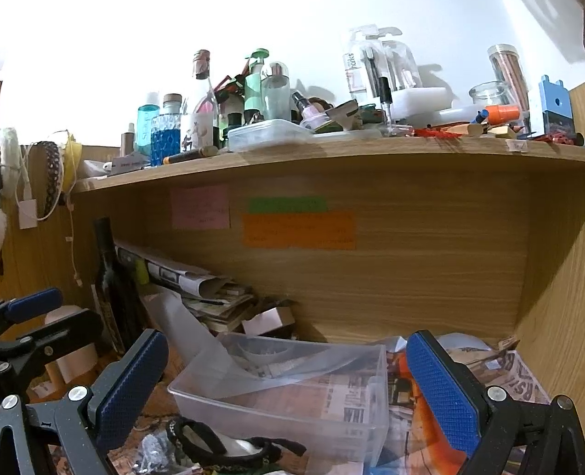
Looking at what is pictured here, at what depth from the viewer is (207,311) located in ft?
1.42

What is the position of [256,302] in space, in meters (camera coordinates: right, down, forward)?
(-0.069, 0.123, 0.526)

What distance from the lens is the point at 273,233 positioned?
20.16 inches

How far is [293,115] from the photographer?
0.39 m

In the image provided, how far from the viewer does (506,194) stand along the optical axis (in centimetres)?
36.3

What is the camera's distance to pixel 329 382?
1.310ft

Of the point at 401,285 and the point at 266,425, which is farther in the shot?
the point at 401,285

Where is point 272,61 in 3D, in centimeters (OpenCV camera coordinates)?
(-2.7, -25.5, 35.3)

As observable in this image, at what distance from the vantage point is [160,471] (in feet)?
0.65

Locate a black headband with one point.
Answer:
(220, 449)

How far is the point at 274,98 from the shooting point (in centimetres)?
36.3

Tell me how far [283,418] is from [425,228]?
0.35m

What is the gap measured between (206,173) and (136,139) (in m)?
0.21

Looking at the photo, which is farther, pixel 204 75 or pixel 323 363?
pixel 323 363

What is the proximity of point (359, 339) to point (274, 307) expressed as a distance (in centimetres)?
17.1

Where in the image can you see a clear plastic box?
[294, 391]

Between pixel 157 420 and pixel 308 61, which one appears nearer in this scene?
pixel 157 420

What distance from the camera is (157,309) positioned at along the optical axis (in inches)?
16.39

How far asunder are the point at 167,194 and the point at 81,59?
2.449 ft
